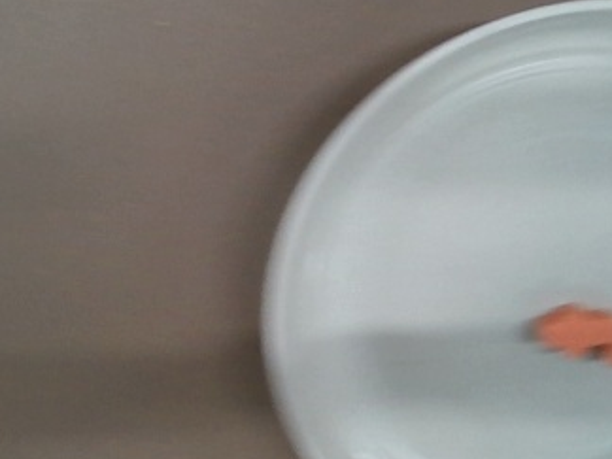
does the plate seen at <454, 254> exceed 0.1 meters in distance from the camera
Yes.
depth of point <303, 118>
In m, please.
0.238
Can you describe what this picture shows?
A blurry view of a pale round plate on a brownish surface, with a small orange object on it that is cut off by the right edge.
Please tell me the depth of point <257, 339> as seen from the camera. In m, please.
0.261
Any idea how far point <306, 397> is from the plate seen at <454, 254>? In m, please.
0.069
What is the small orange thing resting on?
A pale plate
